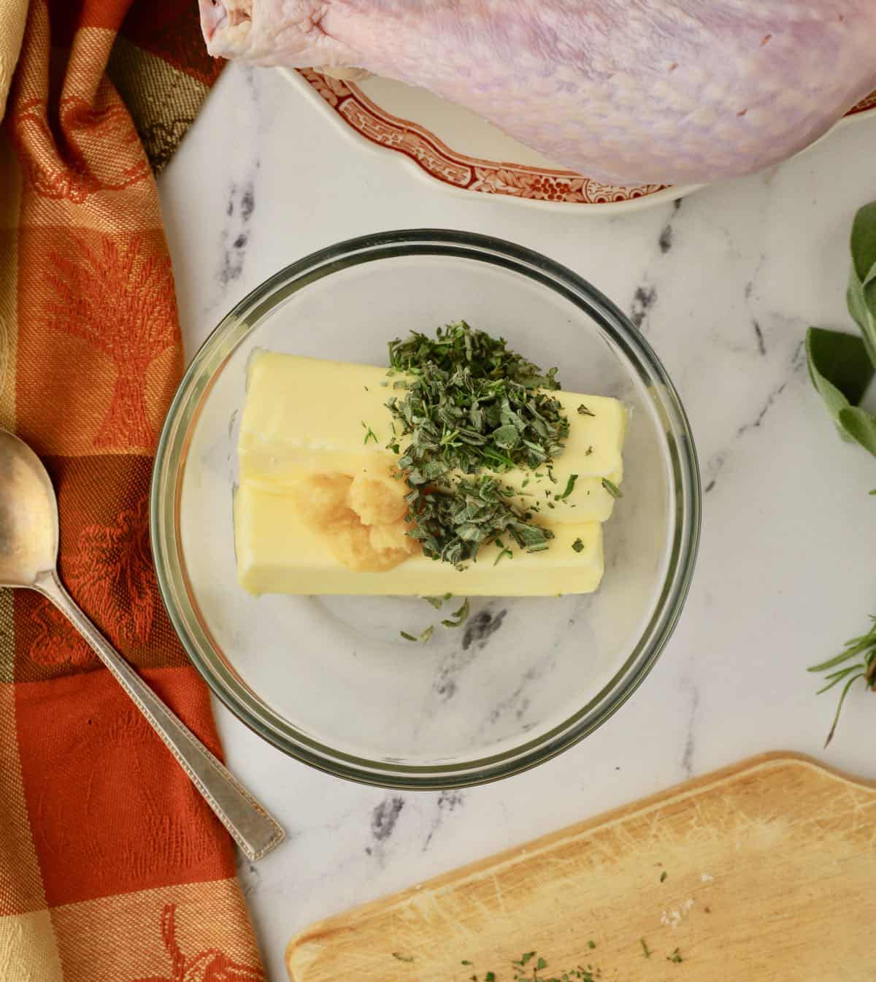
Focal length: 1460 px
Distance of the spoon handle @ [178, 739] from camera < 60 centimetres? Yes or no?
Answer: Yes
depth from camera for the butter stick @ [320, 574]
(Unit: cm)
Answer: Roughly 45.8 centimetres
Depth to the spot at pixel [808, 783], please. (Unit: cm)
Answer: Roughly 50.1 centimetres
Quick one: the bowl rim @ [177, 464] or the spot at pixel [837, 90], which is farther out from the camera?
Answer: The bowl rim @ [177, 464]
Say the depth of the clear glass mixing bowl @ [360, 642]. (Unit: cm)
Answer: Roughly 49.6 centimetres
